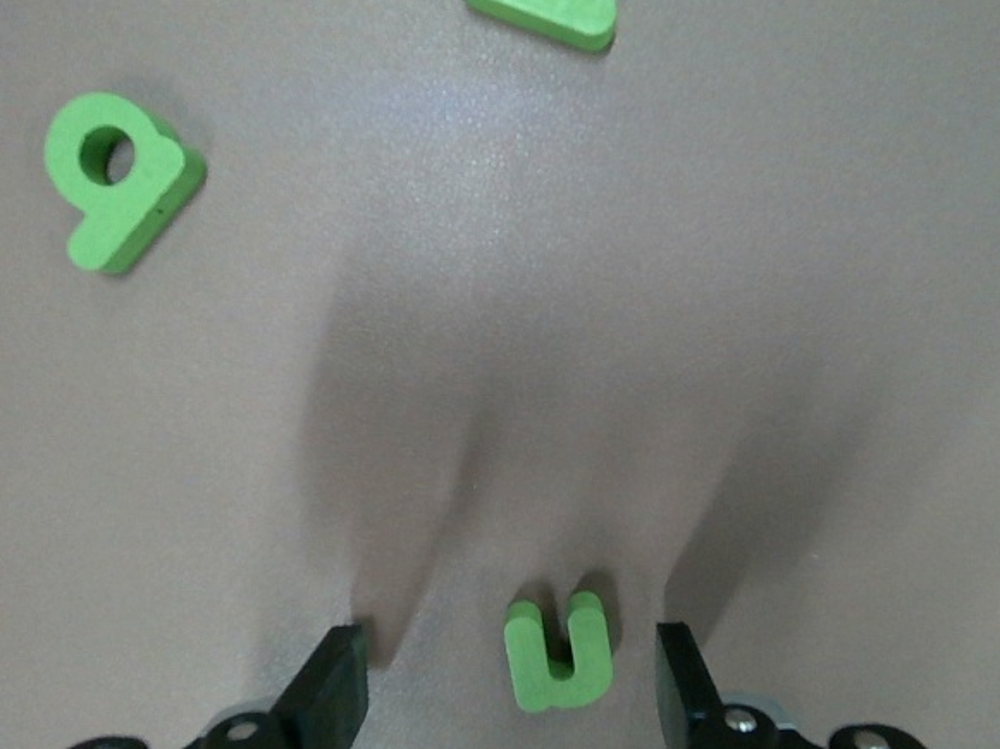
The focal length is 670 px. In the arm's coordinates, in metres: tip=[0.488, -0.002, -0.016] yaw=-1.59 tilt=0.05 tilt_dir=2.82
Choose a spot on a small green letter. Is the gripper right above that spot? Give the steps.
Small green letter: pixel (131, 209)
Where the gripper would land: (510, 648)
Error right in the picture ≈ -0.072 m
Error up in the picture ≈ 0.104 m
Picture right, in the arm's axes = (cos(yaw), sin(yaw)) = (cos(-1.59), sin(-1.59)) = (-0.019, -1.000)
Picture up, in the arm's axes = (-sin(yaw), cos(yaw)) = (1.000, -0.019)
Move = error right * picture right + error up * picture up = -0.072 * (-0.019, -1.000) + 0.104 * (1.000, -0.019) = (0.105, 0.070) m
New position = tip + move = (0.488, -0.002) + (0.105, 0.070) = (0.593, 0.068) m
Length of the move = sqrt(0.105^2 + 0.070^2) = 0.126 m
Lined up (within 0.02 m)? 0.126 >= 0.02, so no
